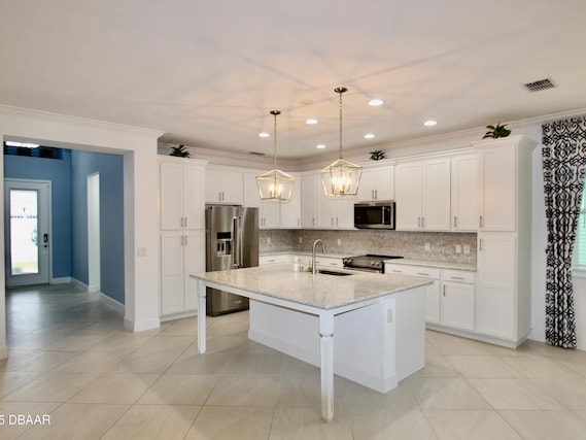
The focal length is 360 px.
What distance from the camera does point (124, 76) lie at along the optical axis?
3081 millimetres

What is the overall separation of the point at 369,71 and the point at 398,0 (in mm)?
960

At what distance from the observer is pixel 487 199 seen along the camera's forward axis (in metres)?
4.37

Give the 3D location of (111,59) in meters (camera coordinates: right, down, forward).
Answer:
(-1.38, -1.22, 2.75)

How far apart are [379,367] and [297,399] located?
76 centimetres

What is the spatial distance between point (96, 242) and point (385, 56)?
6874 millimetres

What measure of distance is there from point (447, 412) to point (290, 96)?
10.1 feet

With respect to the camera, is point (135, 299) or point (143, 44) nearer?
point (143, 44)

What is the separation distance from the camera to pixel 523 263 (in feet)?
14.0

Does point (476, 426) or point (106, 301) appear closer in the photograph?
point (476, 426)

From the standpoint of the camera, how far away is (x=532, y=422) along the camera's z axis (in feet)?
8.68

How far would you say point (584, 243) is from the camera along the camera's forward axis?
4.14m

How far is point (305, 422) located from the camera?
2673mm

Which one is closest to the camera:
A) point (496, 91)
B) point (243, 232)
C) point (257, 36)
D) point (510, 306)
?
point (257, 36)

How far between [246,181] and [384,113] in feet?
9.97

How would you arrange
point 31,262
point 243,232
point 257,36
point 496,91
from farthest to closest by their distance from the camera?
point 31,262, point 243,232, point 496,91, point 257,36

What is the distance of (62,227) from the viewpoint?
336 inches

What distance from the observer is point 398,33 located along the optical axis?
2.35 meters

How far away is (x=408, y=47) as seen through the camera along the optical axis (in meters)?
2.55

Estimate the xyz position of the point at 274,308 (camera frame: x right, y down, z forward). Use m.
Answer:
(-0.22, 1.04, 4.23)

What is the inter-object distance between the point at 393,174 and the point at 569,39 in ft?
10.4

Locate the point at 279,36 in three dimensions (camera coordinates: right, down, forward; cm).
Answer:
(-9, -122, 239)

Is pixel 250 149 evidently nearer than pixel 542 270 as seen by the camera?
No
